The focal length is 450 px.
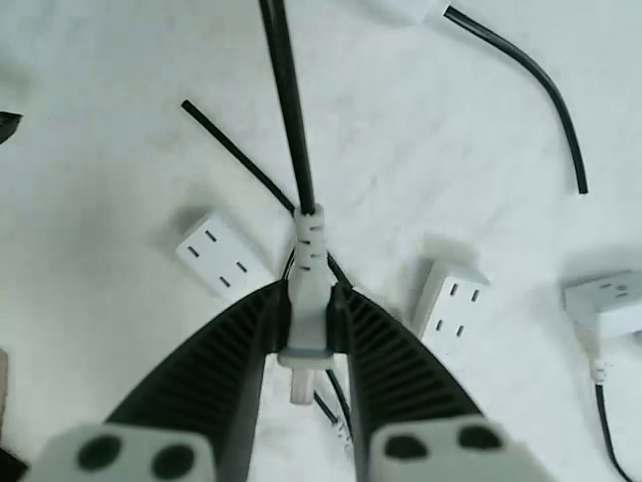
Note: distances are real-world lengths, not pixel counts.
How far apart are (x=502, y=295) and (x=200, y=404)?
0.221 metres

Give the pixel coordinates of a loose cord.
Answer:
(547,84)

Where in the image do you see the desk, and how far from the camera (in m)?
[101, 181], 0.242 m

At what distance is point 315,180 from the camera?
24.8 cm

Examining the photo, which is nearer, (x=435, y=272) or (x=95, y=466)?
(x=95, y=466)

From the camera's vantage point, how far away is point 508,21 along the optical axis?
236 millimetres

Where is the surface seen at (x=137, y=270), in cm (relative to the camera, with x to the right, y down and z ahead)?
(-10.8, 1.6, 25.3)

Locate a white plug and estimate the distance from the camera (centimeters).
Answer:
(312,252), 12.4 centimeters

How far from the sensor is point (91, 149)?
0.238 meters

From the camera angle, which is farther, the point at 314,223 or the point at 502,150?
the point at 502,150

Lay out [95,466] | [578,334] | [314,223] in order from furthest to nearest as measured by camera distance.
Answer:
[578,334], [314,223], [95,466]

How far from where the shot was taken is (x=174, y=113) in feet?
0.776

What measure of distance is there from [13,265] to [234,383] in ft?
0.723

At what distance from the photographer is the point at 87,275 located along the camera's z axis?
0.252 m

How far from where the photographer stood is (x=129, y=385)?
0.267m

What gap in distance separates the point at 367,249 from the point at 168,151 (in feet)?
0.396

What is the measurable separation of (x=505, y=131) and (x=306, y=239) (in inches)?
6.76

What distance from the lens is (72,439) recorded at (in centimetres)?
7.4

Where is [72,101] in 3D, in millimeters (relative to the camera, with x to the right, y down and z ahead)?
(-133, -71, 233)

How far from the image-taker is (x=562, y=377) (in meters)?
0.281
